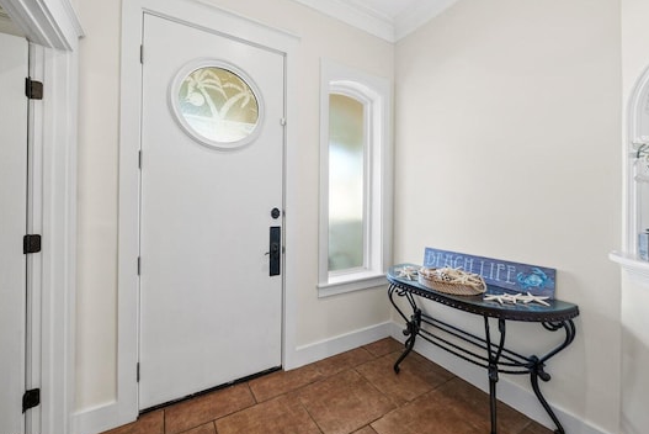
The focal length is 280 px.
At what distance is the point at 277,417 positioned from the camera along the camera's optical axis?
1.81 m

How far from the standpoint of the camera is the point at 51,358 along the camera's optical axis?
157 cm

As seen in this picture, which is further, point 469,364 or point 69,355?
point 469,364

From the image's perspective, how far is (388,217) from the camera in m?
2.71

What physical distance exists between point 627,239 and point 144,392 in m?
2.74

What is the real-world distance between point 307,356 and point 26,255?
1812 mm

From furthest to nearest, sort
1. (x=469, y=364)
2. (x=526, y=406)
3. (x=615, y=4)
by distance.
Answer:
(x=469, y=364) > (x=526, y=406) > (x=615, y=4)

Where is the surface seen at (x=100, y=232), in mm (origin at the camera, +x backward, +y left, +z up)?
(-1740, 1267, -79)

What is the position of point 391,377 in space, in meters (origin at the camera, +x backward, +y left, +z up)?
(-2.14, -0.51, -1.19)

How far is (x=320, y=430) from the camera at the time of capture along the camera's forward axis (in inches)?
66.6

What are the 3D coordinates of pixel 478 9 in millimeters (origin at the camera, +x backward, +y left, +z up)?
(-1898, -1136, 1526)

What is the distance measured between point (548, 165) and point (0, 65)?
2.86 meters

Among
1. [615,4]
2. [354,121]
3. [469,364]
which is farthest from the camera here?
[354,121]

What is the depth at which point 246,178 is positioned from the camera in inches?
82.3

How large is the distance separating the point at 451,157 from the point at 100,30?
2406mm

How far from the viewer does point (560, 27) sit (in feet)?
4.81

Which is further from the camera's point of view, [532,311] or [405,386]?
[405,386]

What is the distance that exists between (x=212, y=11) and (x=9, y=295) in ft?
6.33

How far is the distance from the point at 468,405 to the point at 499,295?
0.77 metres

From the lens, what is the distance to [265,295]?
86.9 inches

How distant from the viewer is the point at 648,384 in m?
1.21

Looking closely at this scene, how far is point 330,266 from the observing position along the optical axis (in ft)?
8.65

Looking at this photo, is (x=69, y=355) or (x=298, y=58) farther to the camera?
(x=298, y=58)
